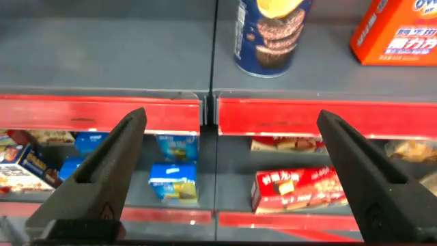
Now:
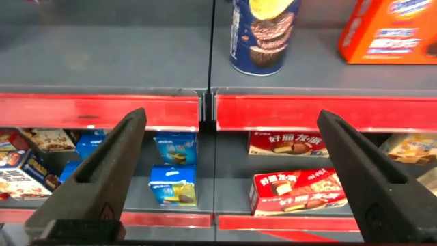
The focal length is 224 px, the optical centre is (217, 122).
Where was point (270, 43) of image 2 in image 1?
[278, 43]
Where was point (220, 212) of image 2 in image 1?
[221, 209]
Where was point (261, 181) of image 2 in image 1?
[264, 180]
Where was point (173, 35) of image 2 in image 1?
[173, 30]
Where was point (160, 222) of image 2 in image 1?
[161, 218]
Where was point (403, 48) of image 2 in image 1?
[423, 48]
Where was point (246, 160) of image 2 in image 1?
[249, 156]
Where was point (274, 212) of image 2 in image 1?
[276, 210]
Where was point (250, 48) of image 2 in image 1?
[257, 48]
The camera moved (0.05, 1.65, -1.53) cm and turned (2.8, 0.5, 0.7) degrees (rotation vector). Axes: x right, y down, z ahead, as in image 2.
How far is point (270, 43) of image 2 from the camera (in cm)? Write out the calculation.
Same point in image 1: (278, 43)
Lens distortion: small
Without the rotation = (278, 43) rotated by (-2.8, -0.5, -0.7) degrees = (274, 55)
Shift in y = 55 − 43 = 12 px
Pixels from centre = 55 − 122 = -67 px
Depth = (focal length × move down − pixels from centre × move ahead) ÷ shift = (224 × 1.65 − (-67) × (-1.53)) ÷ 12 = (369.6 − 102.51) ÷ 12 = 267.09 ÷ 12 = 22.3 cm
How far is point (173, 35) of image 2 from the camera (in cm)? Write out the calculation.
Same point in image 1: (173, 30)
Lens distortion: small
Without the rotation = (173, 30) rotated by (-2.8, -0.5, -0.7) degrees = (171, 43)
Shift in y = 43 − 35 = 8 px, too small to triangulate
Depth ≈ 32.1 cm
